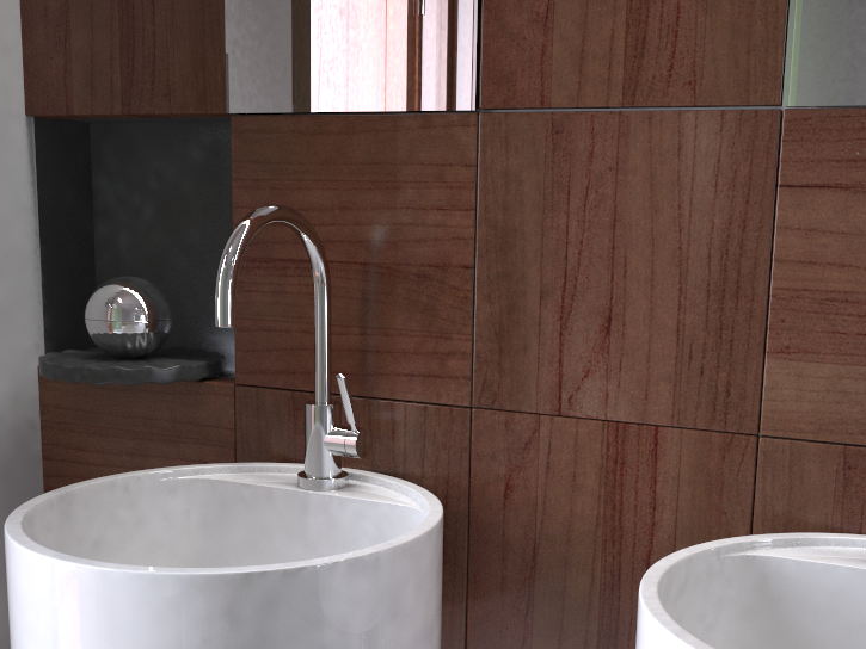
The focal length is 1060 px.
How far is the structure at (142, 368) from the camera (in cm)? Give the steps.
Edges: (39, 366), (223, 366)
Actual size ~ 23.3 cm
Size in pixels = 223 - 39 = 184 px
Depth = focal length * actual size / size in pixels = 1060 * 23.3 / 184 = 134.2 cm
